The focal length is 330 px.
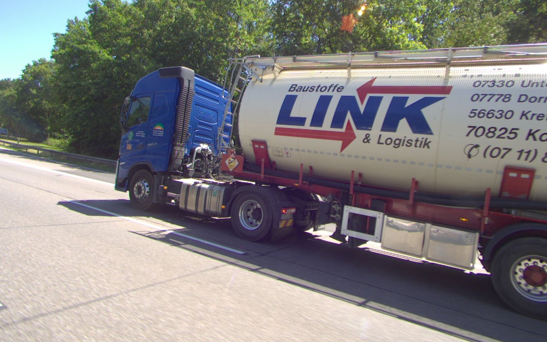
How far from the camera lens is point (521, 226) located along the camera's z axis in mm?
4969

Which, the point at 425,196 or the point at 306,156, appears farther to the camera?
the point at 306,156

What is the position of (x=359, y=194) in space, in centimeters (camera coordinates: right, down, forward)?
(163, 43, 626)

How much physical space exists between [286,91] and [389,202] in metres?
2.88

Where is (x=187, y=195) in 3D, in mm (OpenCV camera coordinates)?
(-2012, 551, 7752)

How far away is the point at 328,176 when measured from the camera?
666 centimetres

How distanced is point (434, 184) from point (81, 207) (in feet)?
26.4

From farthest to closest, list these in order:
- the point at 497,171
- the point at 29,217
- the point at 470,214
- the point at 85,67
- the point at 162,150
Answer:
1. the point at 85,67
2. the point at 162,150
3. the point at 29,217
4. the point at 470,214
5. the point at 497,171

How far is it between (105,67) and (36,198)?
86.7ft

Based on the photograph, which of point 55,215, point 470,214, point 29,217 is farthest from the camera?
point 55,215

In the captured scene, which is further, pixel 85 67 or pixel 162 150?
pixel 85 67

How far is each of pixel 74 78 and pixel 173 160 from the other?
99.9 ft

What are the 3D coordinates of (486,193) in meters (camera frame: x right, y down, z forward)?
(3.36, 0.35, 5.15)

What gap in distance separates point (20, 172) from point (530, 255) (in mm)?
17625

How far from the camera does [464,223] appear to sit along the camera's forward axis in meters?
5.33

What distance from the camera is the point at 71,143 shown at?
42.7m

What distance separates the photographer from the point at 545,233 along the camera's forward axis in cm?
477

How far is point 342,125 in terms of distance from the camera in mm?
5914

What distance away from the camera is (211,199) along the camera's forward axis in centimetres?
748

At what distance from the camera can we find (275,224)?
6.51 meters

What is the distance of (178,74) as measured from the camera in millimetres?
8452

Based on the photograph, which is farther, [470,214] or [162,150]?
[162,150]

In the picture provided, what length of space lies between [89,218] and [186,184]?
213 cm
